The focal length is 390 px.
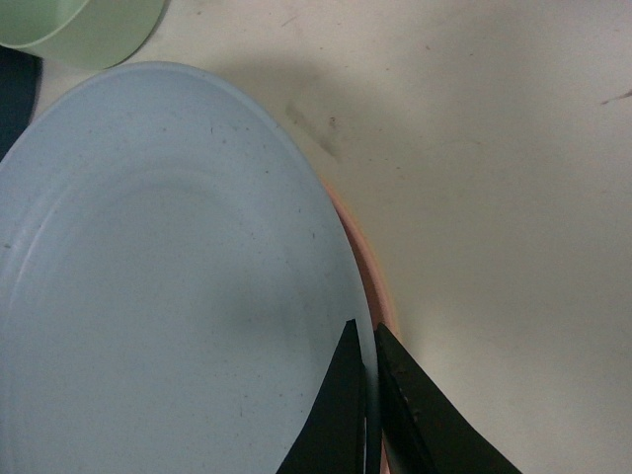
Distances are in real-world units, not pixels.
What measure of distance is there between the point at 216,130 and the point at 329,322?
78mm

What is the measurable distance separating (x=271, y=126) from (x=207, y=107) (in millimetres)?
29

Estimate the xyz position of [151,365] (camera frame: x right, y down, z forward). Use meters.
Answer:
(-0.064, 0.048, 0.151)

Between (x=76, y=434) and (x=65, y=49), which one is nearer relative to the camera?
(x=76, y=434)

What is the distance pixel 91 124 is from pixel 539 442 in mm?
218

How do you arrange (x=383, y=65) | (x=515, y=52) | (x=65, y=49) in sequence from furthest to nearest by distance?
1. (x=65, y=49)
2. (x=383, y=65)
3. (x=515, y=52)

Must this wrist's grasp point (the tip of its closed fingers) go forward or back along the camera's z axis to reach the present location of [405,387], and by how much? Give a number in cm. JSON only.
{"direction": "back", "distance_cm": 2.6}

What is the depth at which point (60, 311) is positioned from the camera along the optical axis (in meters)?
0.181

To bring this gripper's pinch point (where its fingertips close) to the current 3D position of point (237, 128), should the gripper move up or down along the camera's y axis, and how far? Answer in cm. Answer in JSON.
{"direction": "up", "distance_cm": 6.1}

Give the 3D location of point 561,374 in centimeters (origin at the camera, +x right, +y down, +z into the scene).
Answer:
(9.1, 4.9, 14.5)

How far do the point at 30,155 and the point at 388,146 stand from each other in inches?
6.38

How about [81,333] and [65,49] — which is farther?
[65,49]

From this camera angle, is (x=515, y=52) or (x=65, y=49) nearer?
(x=515, y=52)

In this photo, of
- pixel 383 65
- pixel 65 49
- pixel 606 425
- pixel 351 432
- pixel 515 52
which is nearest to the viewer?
pixel 351 432

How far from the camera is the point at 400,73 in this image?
0.602ft

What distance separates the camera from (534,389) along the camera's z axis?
0.147 meters

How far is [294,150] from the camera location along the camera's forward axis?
4.74 inches

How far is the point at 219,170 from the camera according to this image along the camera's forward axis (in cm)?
14.5

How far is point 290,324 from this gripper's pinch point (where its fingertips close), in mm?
33

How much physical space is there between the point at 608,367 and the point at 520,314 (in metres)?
0.033

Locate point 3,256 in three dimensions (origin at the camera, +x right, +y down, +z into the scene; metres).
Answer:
(-0.152, 0.007, 0.189)

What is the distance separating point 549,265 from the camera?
0.149m

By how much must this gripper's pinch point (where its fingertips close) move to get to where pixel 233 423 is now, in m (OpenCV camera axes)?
(-0.036, 0.039, 0.032)

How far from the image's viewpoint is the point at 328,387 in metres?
0.076

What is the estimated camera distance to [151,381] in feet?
0.492

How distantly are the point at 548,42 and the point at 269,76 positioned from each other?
13.1 centimetres

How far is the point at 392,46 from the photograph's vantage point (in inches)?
7.36
